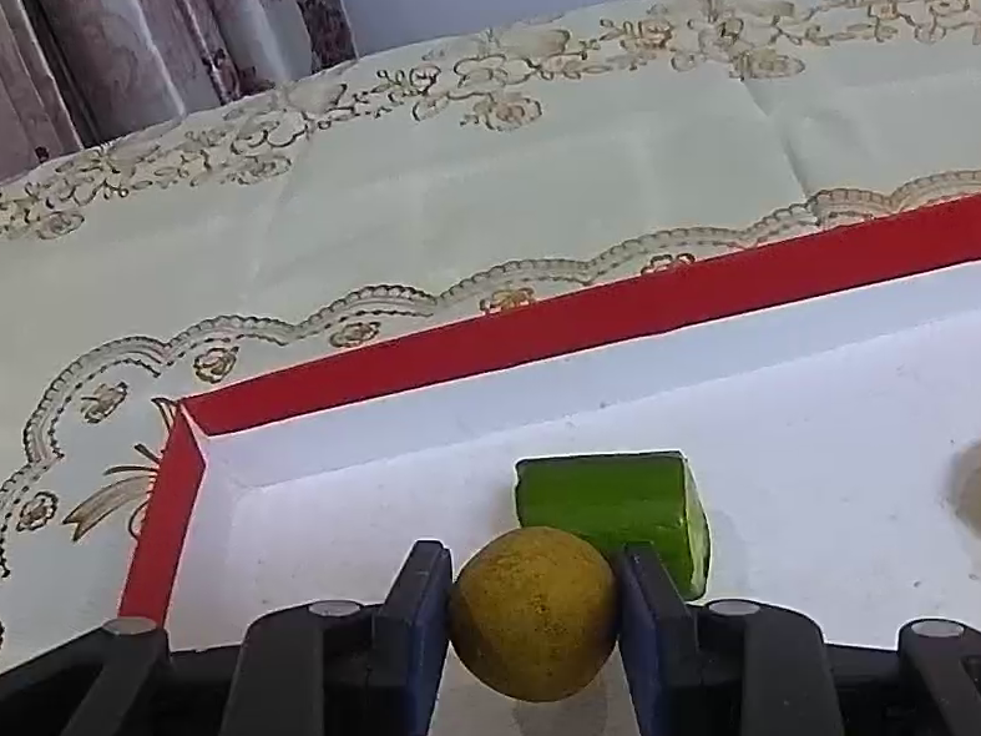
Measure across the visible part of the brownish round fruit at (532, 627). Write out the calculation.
Actual span ≈ 2.7 cm
Edge pixels: (532, 527), (532, 701)
Span in the image = 701 - 527 = 174 px
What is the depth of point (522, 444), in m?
0.244
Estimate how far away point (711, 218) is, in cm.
31.4
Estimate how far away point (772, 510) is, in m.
0.209
